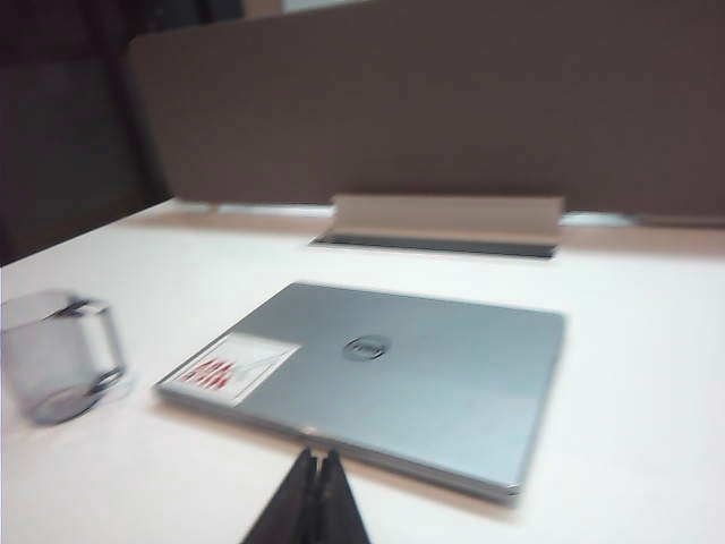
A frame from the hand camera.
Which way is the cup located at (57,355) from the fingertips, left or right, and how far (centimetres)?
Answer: left 26.3
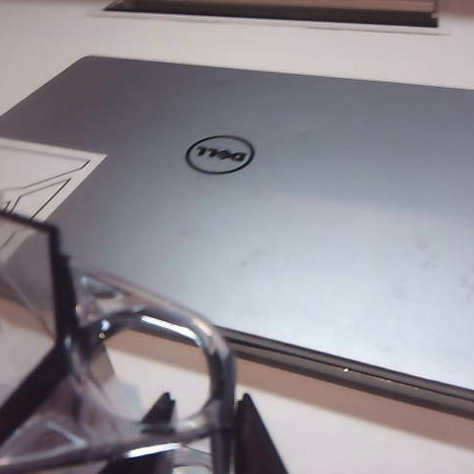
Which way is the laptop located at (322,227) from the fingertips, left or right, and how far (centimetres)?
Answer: right 4.1
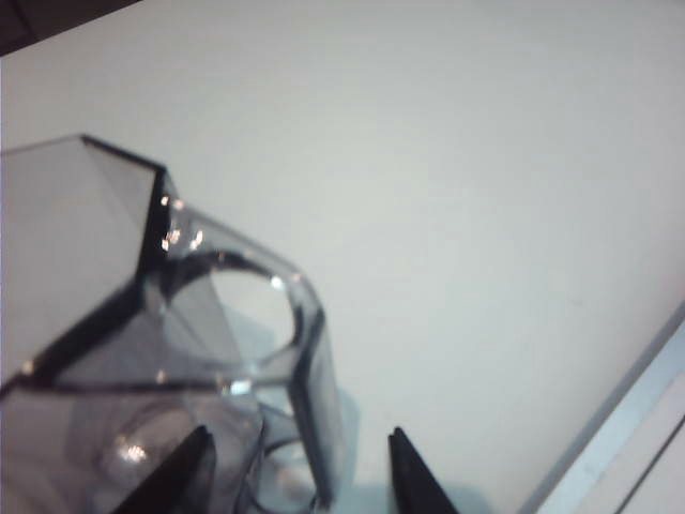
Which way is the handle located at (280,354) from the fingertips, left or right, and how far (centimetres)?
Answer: left 1.9
